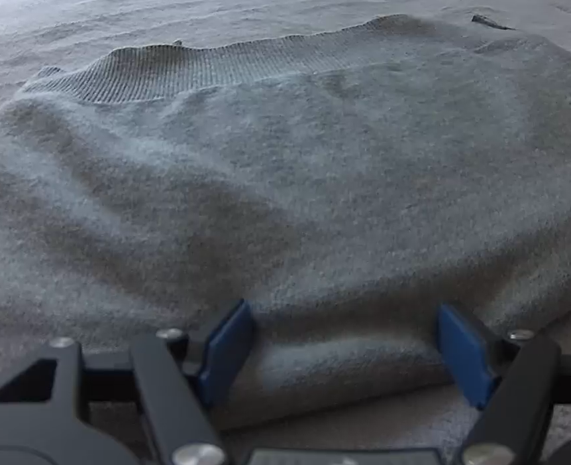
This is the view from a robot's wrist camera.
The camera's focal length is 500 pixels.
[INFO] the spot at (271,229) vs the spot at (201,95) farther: the spot at (201,95)
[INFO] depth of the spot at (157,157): 21.9 cm
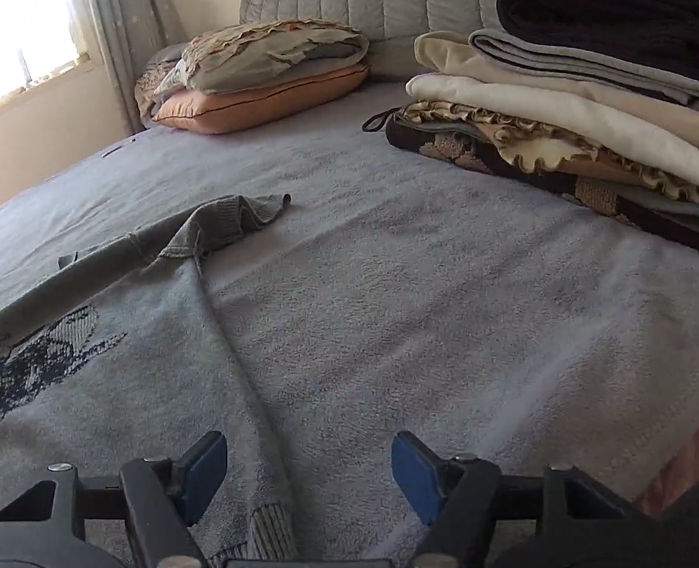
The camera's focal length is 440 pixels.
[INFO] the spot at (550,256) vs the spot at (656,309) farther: the spot at (550,256)
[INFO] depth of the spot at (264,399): 21.9 cm
